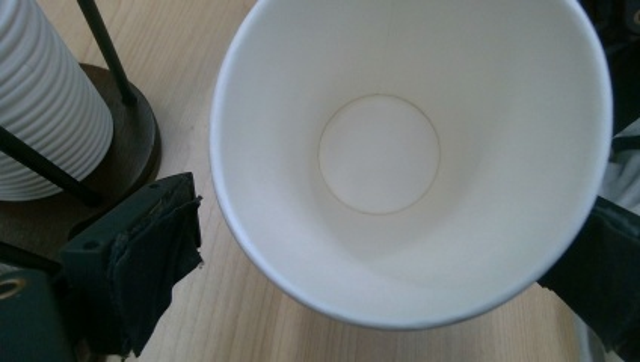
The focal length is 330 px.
How far does the camera sit from the paper cup at x=411, y=162, in inches? A rough figure will do. Answer in JSON.
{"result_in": 4}
Which is the more distant of the spot at x=246, y=314 and the spot at x=609, y=294? Answer in JSON.
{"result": "spot at x=246, y=314"}
Given 3 in, is the spot at x=196, y=317 nearer the camera than that? Answer in JSON.
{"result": false}
Which is nearer to the camera, would you say: the spot at x=198, y=282 or the spot at x=156, y=82? Answer in JSON.
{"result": "spot at x=198, y=282"}
How far away does the spot at x=215, y=213 sit from the point where this was shot, in inches? A rough figure will do. Answer in JSON.
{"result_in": 7}
